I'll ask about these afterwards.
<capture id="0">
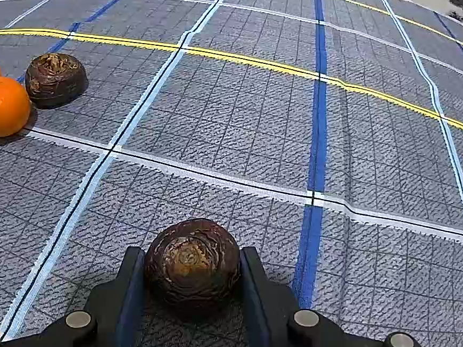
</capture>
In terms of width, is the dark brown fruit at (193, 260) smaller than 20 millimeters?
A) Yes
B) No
B)
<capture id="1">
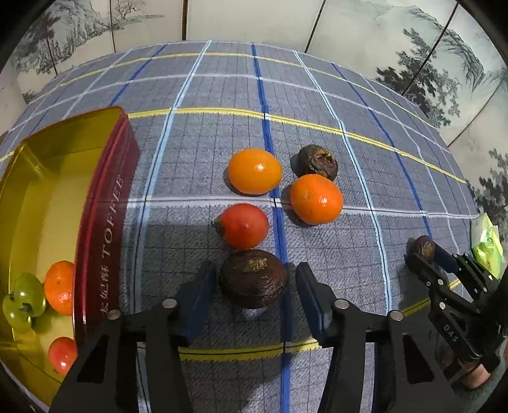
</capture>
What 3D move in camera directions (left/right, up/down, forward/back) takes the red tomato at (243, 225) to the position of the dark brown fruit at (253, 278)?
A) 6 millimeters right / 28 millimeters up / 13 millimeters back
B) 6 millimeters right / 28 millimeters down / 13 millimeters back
B)
